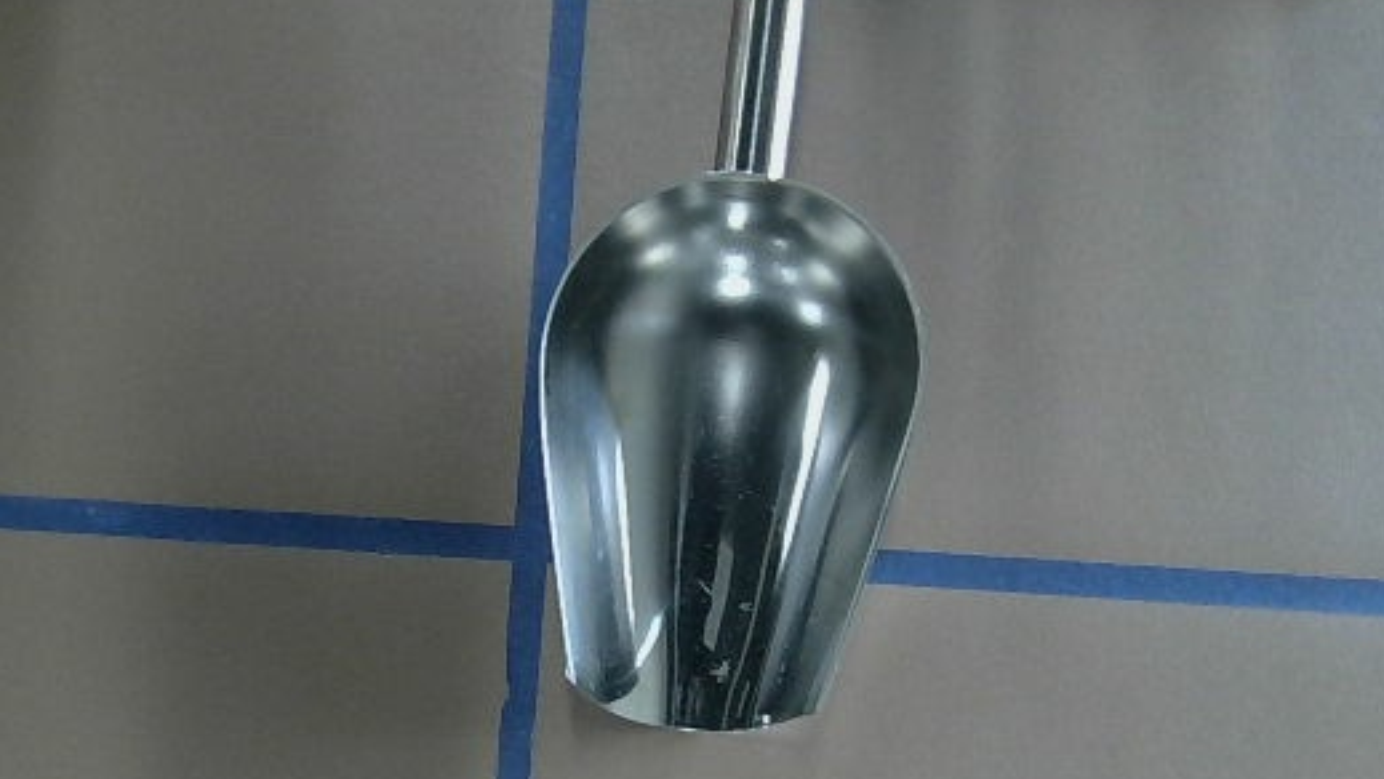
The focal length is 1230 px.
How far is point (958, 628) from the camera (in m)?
0.35
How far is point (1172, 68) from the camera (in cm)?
35.6
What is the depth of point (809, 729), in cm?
34.9
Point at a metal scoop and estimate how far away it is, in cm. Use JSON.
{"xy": [726, 484], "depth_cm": 32.3}
